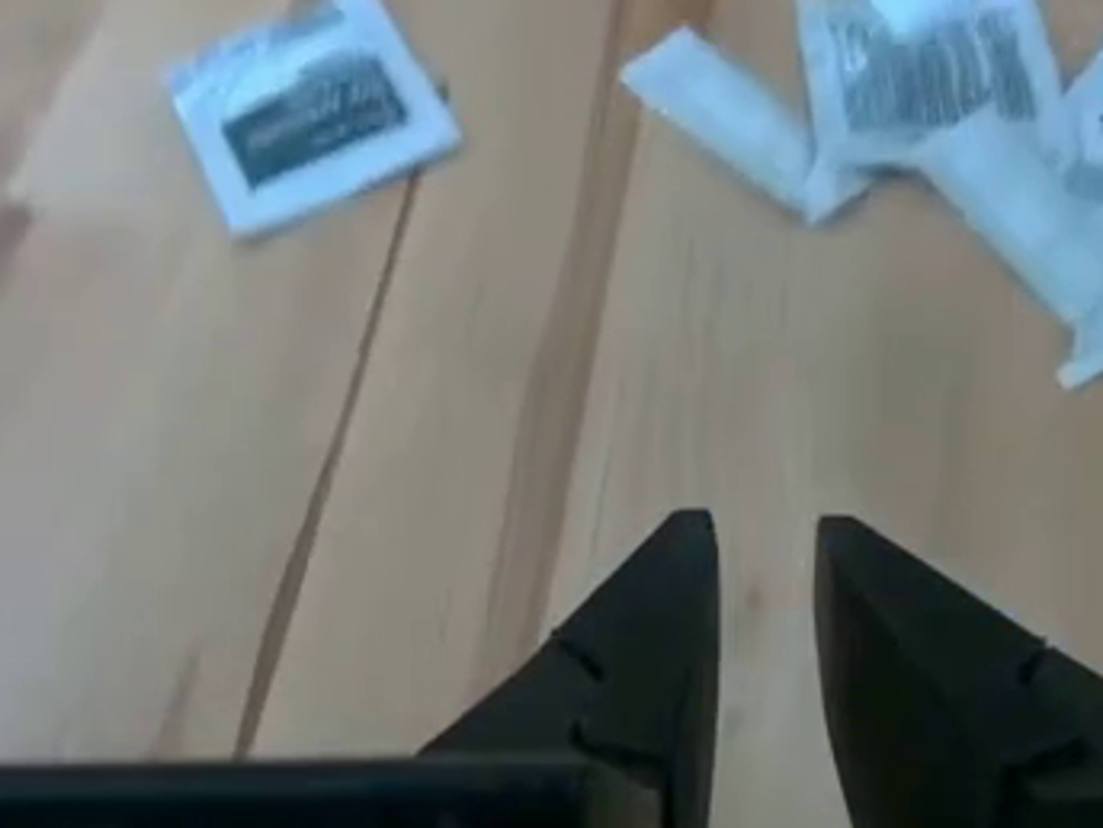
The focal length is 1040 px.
(1) If the robot picked up the small white printed packet at <684, 78>, would it need to carry it left or right to reach the white printed paper packet at <315, 113>?
Solution: left
(2) Would you say the white printed paper packet at <315, 113> is narrower than 20mm? Return a boolean.
Solution: False
